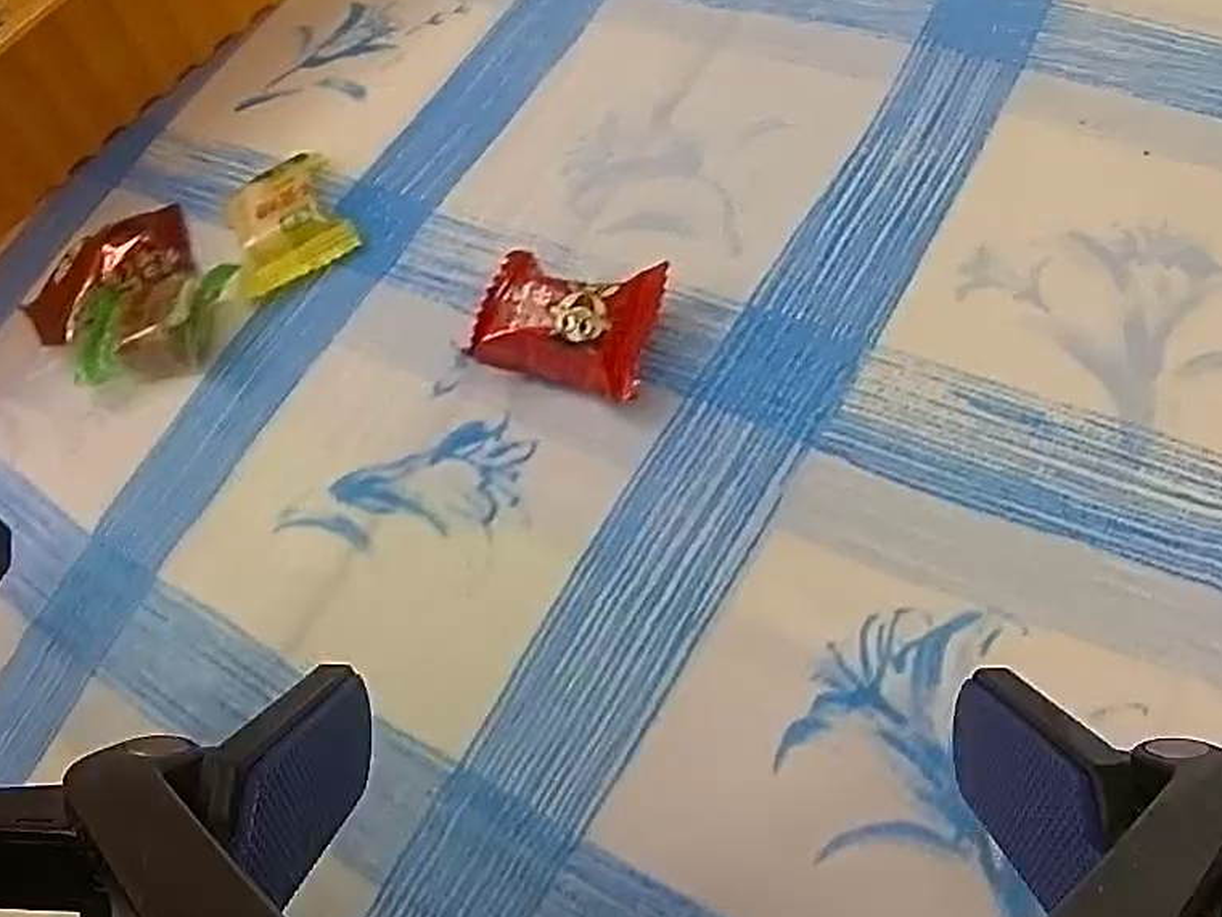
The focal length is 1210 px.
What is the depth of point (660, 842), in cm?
19.4
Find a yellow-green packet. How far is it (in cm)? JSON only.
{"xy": [285, 235], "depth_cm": 28.7}
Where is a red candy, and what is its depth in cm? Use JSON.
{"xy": [553, 328], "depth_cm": 23.9}
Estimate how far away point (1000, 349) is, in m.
0.23
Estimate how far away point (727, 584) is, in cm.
21.8
